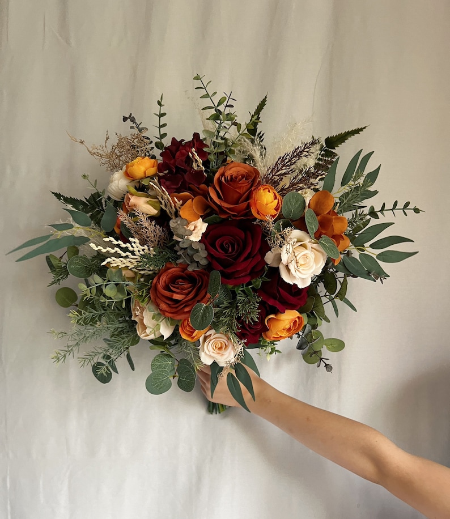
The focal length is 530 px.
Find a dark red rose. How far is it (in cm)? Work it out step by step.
Location: (236, 250)
Edge pixels: (217, 223), (255, 277)
Size in pixels = √((255 − 217)² + (277 − 223)²) = 66 px
True size ≈ 8.8 cm
Distance from the camera = focal length × true size ÷ size in pixels = 530 × 8.8 ÷ 66 = 70.7 cm
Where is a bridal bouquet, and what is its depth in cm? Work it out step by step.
Location: (215, 248)
Edge pixels: (56, 293), (408, 203)
Size in pixels = √((408 − 56)² + (293 − 203)²) = 363 px
True size ≈ 51.8 cm
Distance from the camera = focal length × true size ÷ size in pixels = 530 × 51.8 ÷ 363 = 75.6 cm
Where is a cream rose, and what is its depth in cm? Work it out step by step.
Location: (298, 259)
Edge pixels: (266, 260), (326, 258)
Size in pixels = √((326 − 266)² + (260 − 258)²) = 60 px
True size ≈ 7.9 cm
Distance from the camera = focal length × true size ÷ size in pixels = 530 × 7.9 ÷ 60 = 69.8 cm
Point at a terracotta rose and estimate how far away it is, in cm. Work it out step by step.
Location: (179, 290)
Edge pixels: (152, 301), (208, 277)
Size in pixels = √((208 − 152)² + (301 − 277)²) = 61 px
True size ≈ 8.2 cm
Distance from the camera = focal length × true size ÷ size in pixels = 530 × 8.2 ÷ 61 = 71.2 cm
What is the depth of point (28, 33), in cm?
90.5
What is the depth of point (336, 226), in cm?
71.9
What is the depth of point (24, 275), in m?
0.936
